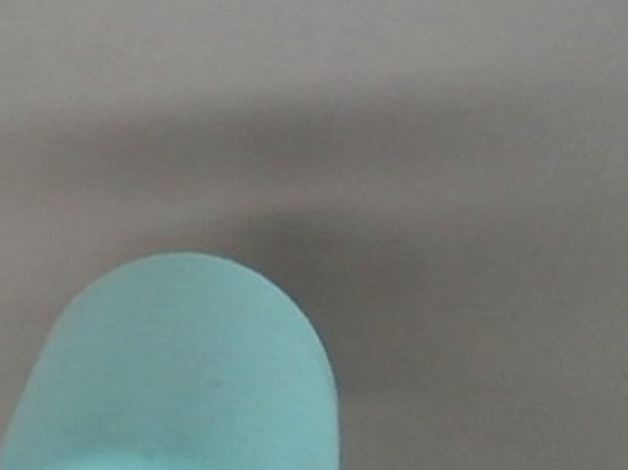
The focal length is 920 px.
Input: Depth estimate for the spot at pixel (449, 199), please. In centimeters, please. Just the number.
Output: 37.6
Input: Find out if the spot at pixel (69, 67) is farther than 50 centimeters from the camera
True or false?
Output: False
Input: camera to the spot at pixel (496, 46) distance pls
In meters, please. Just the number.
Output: 0.358
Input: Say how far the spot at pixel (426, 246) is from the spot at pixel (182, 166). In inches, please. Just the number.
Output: 4.1
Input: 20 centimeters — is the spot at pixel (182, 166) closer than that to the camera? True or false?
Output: False
